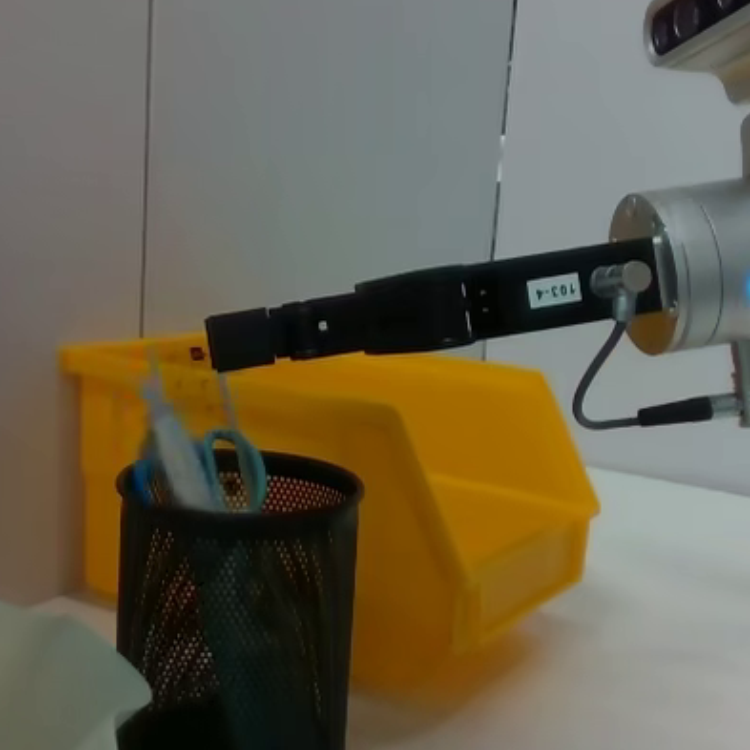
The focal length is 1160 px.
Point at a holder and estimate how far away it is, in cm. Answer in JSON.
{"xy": [237, 645], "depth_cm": 36.1}
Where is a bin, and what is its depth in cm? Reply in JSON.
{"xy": [453, 483], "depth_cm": 57.6}
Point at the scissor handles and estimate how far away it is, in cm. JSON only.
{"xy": [201, 464], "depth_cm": 39.8}
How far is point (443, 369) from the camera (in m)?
0.578
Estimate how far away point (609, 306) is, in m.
0.365
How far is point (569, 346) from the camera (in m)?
0.892
